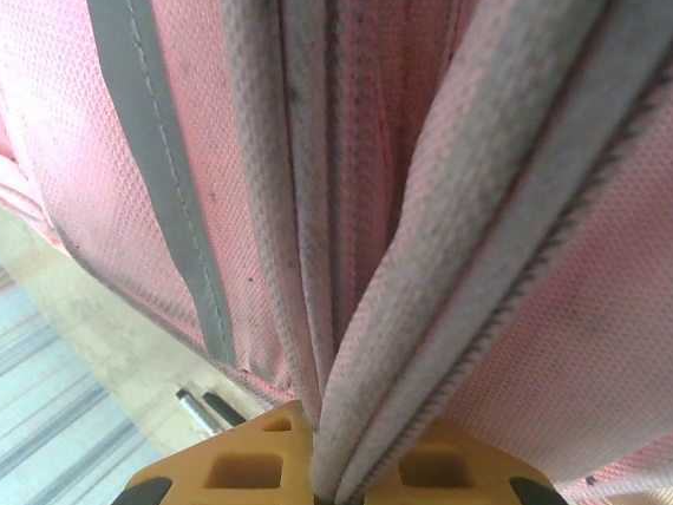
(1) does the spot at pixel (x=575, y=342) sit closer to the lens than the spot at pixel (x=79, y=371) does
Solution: yes
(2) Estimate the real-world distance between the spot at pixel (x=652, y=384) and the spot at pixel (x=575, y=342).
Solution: The 3D distance between the spot at pixel (x=652, y=384) and the spot at pixel (x=575, y=342) comes to 0.012 m.
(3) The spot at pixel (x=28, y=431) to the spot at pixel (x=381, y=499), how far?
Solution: distance from the spot at pixel (x=28, y=431) to the spot at pixel (x=381, y=499) is roughly 0.768 m
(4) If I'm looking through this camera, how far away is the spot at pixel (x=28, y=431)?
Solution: The camera is separated from the spot at pixel (x=28, y=431) by 0.648 m.
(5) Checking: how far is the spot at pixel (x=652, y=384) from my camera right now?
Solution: The spot at pixel (x=652, y=384) has a depth from the camera of 0.065 m.
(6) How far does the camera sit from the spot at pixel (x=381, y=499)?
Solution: In this image, the depth of the spot at pixel (x=381, y=499) is roughly 0.058 m.
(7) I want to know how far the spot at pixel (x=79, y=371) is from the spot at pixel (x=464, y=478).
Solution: The spot at pixel (x=464, y=478) lies at a distance from the spot at pixel (x=79, y=371) of about 0.773 m.
